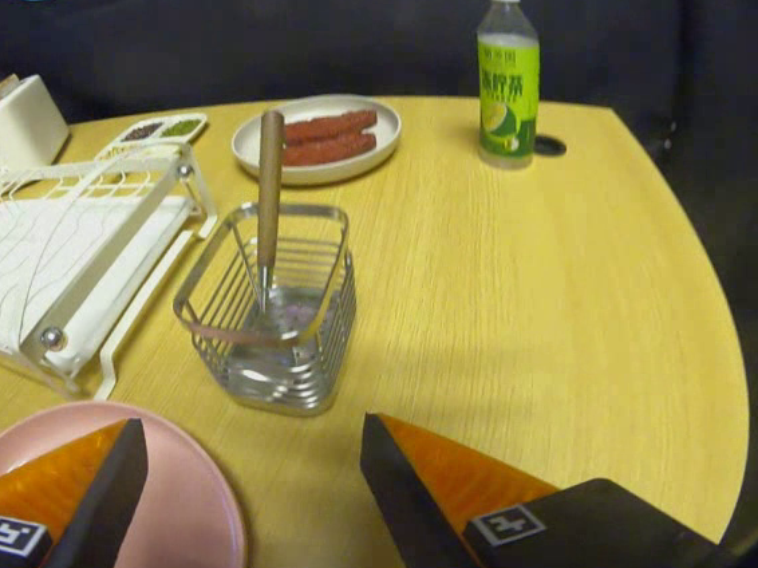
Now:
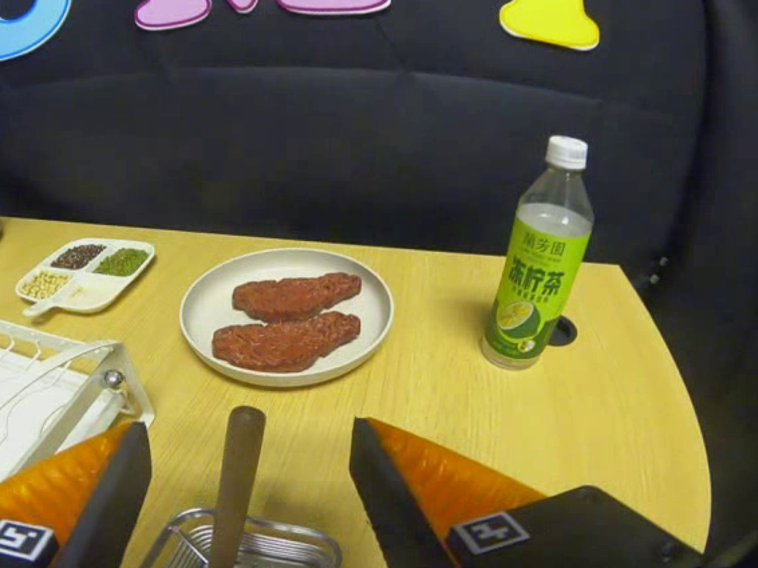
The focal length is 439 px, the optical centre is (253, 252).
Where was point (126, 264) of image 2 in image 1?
[184, 129]
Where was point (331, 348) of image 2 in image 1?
[353, 155]
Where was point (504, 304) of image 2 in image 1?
[485, 111]
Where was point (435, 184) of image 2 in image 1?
[439, 51]
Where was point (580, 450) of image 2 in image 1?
[568, 222]
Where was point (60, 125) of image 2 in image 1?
[112, 39]
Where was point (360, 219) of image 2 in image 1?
[380, 85]
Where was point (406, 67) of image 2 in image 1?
out of view
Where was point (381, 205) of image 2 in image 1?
[395, 72]
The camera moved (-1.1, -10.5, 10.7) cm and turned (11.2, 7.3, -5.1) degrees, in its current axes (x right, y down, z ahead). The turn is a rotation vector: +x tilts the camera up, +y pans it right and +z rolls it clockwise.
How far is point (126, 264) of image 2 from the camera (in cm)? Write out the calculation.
Match in image 1: (184, 129)
Lens distortion: too large to triangulate
Depth ≈ 49.3 cm
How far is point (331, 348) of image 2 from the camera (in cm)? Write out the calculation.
Match in image 1: (353, 155)
Lens distortion: too large to triangulate
Depth ≈ 33.4 cm
